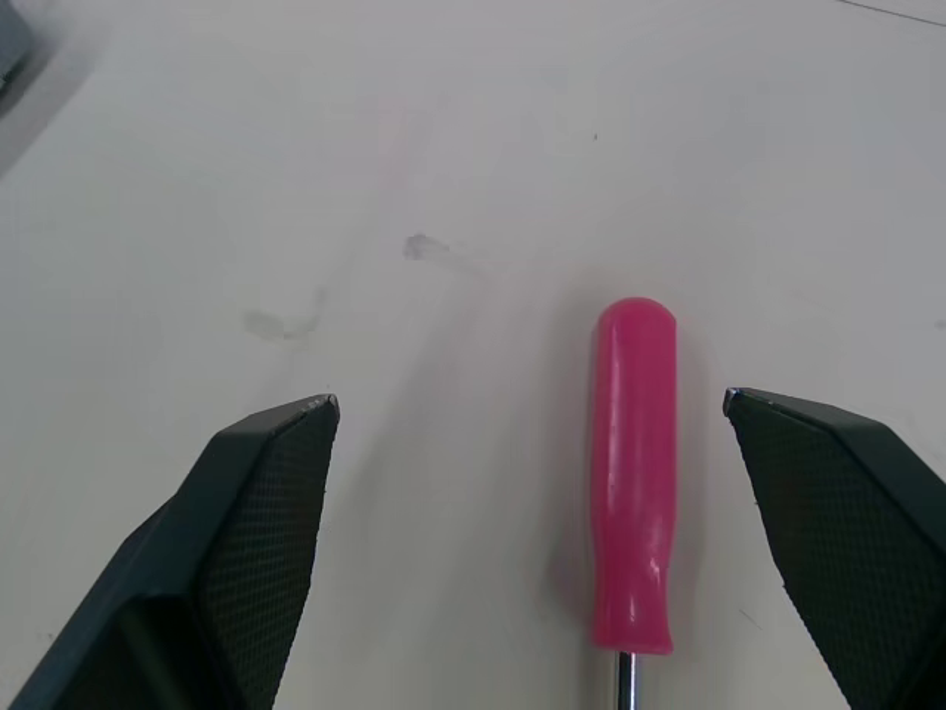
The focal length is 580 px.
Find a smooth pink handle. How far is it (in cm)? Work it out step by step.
Location: (636, 376)
Edges: (632, 299), (632, 653)
Size in the image = 653 − 299 = 354 px
Actual size ≈ 8.1 cm
Depth = focal length × actual size ÷ size in the image = 580 × 8.1 ÷ 354 = 13.3 cm
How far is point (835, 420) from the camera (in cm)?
7.5
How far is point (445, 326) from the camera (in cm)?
16.3
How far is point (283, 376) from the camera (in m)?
0.162
